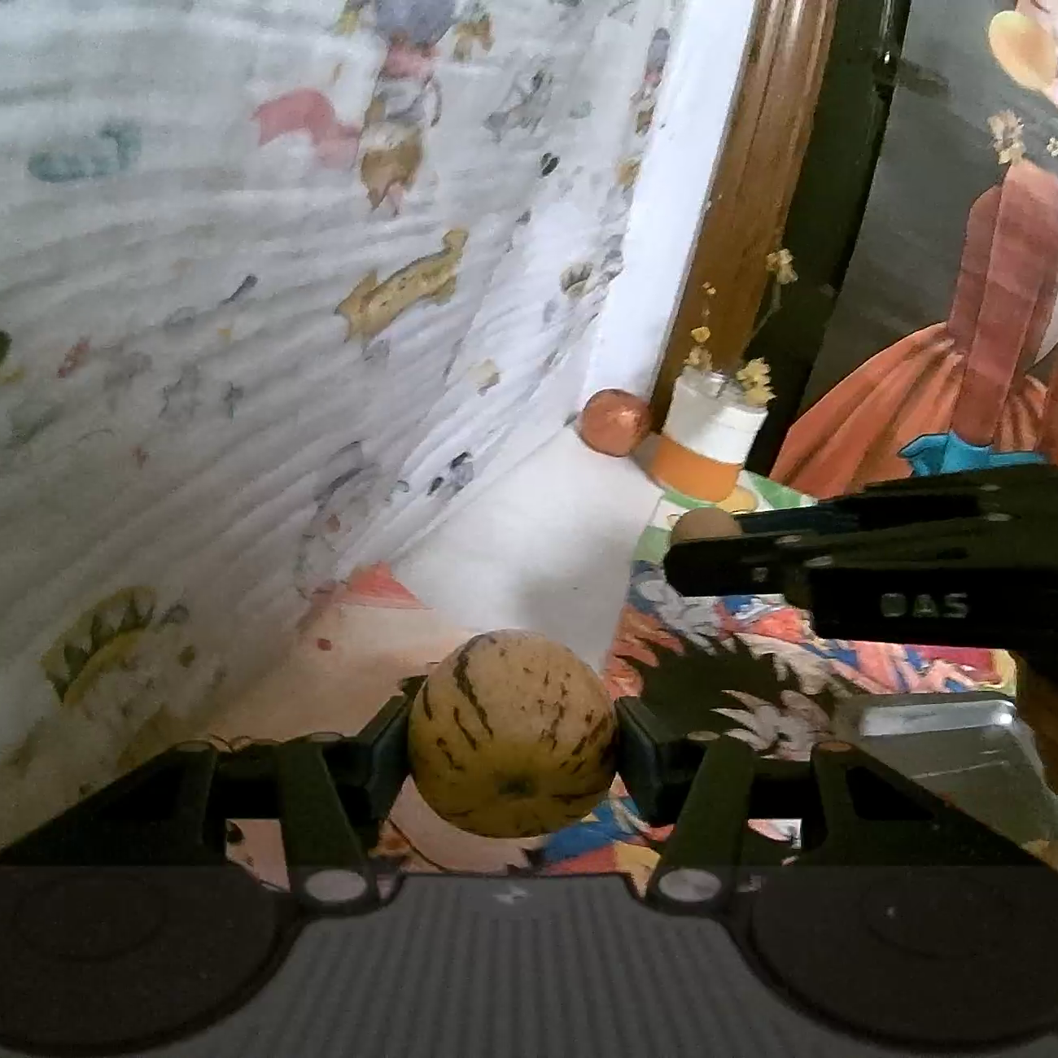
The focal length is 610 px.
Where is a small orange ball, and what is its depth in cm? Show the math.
Location: (618, 420)
Endpoints: (584, 407), (645, 438)
Span in pixels = sqrt((645 - 584)**2 + (438 - 407)**2) = 68 px
Physical span ~ 6.1 cm
Distance = focal length * physical span / span in pixels = 610 * 6.1 / 68 = 54.7 cm
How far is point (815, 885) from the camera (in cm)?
5.4
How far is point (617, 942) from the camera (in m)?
0.050
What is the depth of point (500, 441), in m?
0.327
